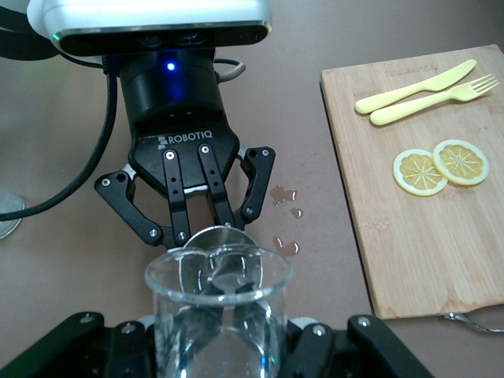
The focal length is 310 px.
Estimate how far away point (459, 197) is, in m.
0.321
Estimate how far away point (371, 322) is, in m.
0.107
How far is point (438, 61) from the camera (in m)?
0.408
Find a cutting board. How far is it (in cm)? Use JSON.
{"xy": [431, 250], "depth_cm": 30.1}
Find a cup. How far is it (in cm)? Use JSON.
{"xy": [221, 320], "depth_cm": 11.1}
